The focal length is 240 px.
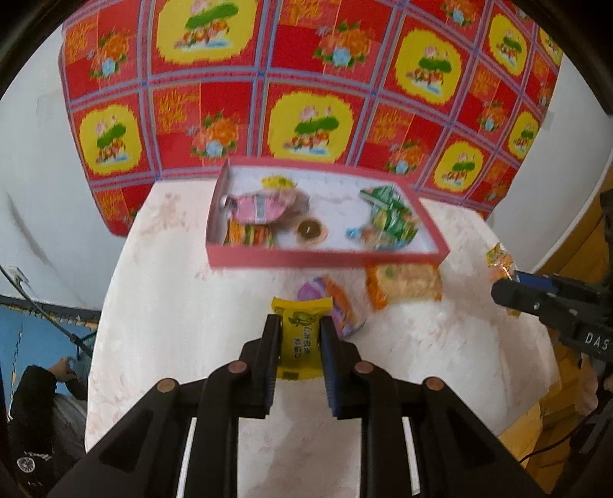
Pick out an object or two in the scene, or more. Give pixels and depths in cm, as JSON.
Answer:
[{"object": "purple-and-orange packet", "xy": [341, 305], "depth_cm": 19.7}, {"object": "red cloth", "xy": [307, 77], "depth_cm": 22.1}, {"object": "small yellow packet", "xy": [277, 182], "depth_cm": 29.6}, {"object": "round brown-centred sweet", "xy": [311, 231], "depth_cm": 25.6}, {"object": "white table", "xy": [161, 345], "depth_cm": 16.1}, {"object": "pink packet", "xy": [261, 209], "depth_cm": 21.0}]

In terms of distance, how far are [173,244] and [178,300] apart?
0.229 feet

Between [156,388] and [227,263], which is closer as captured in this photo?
[156,388]

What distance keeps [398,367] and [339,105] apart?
12.30 inches

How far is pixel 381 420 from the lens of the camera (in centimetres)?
5.2

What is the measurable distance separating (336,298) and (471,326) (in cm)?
18.8

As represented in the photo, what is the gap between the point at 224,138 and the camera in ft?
0.891

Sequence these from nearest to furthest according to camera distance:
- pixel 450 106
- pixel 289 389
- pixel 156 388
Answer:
pixel 156 388 → pixel 289 389 → pixel 450 106

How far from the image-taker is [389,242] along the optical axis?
9.36 inches

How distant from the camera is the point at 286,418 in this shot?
145 mm

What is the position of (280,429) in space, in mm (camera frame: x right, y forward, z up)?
(-12, 139, -123)

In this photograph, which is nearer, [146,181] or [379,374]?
[379,374]

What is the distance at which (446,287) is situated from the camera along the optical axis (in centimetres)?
25.4

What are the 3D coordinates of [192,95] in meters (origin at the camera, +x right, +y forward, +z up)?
(-0.128, 0.213, 0.202)

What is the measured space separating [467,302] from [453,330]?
61 millimetres

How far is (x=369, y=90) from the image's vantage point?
0.238 metres

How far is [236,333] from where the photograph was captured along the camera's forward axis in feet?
0.597

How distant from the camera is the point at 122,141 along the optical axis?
0.228 m
